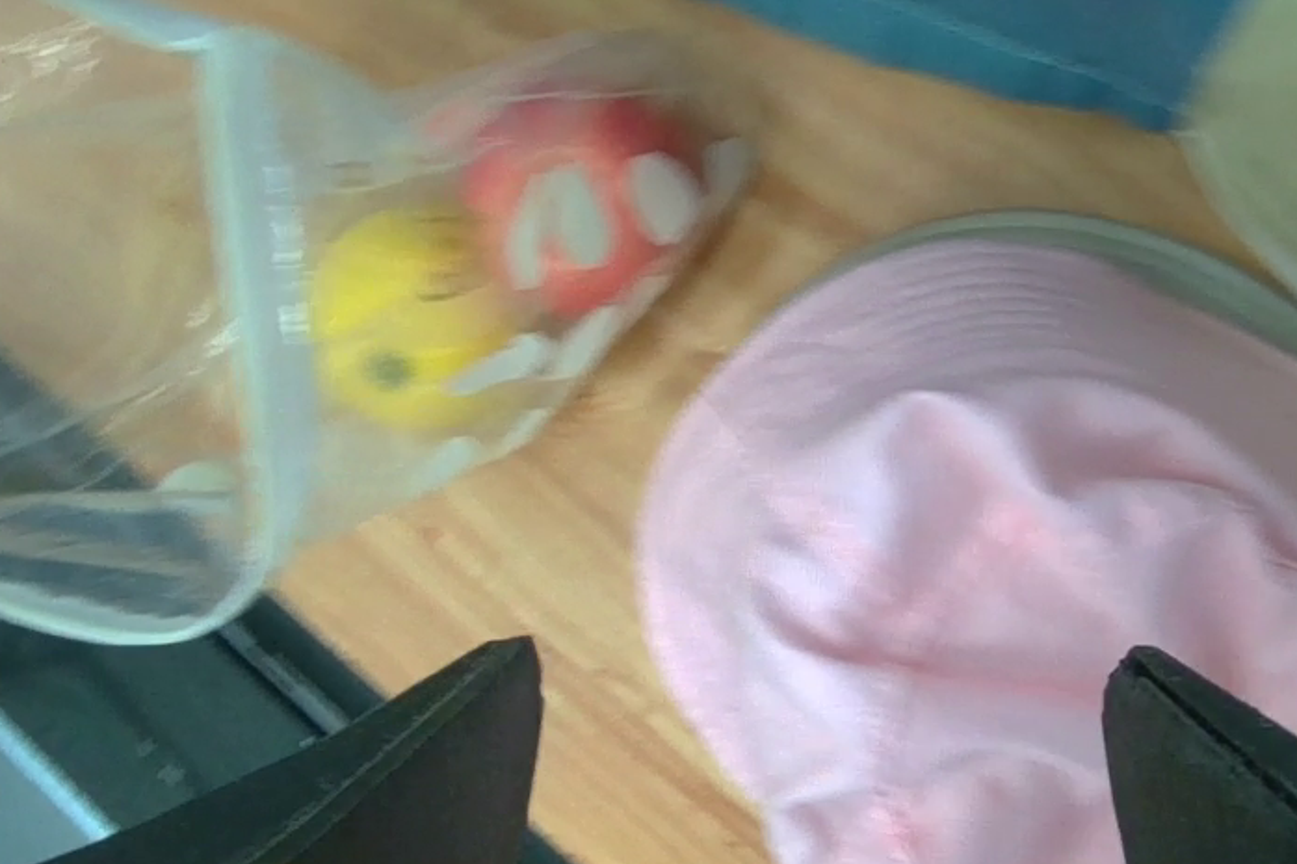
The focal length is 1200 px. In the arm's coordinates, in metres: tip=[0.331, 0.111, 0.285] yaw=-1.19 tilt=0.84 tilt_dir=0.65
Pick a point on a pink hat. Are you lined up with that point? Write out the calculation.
Pink hat: pixel (1004, 478)
Where the gripper would land if lowered vertically: (1002, 548)
Error right in the picture ≈ 0.004 m
Error up in the picture ≈ 0.018 m
Picture right, in the arm's axes = (cos(yaw), sin(yaw)) = (cos(-1.19), sin(-1.19)) = (0.372, -0.928)
Picture up, in the arm's axes = (-sin(yaw), cos(yaw)) = (0.928, 0.372)
Move = error right · picture right + error up · picture up = 0.004 · (0.372, -0.928) + 0.018 · (0.928, 0.372) = (0.018, 0.003) m
Goal = tip + move = (0.331, 0.111) + (0.018, 0.003) = (0.349, 0.114) m
Distance to move = √(0.018² + 0.003²) = 0.018 m
Lined up (within 0.02 m)? 0.018 < 0.02, so yes
